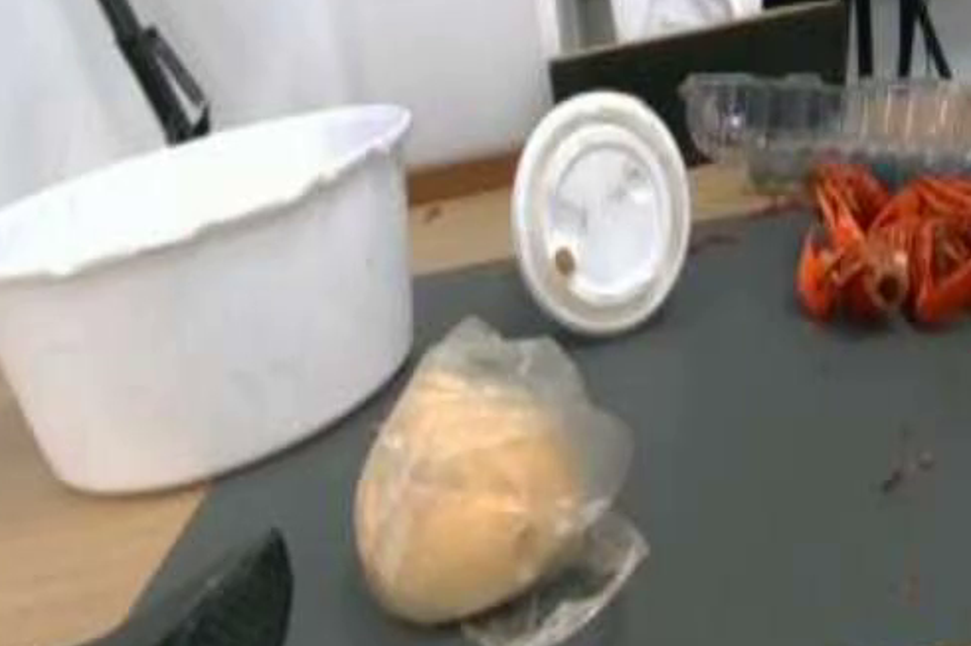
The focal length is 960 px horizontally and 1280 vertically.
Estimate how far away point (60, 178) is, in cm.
85.7
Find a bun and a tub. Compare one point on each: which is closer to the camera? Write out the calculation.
Bun: pixel (477, 498), depth ≈ 29.9 cm
Tub: pixel (188, 293), depth ≈ 39.7 cm
Depths: 29.9 < 39.7
Closer to the camera: bun
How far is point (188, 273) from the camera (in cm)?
39.4
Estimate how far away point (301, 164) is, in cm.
58.1
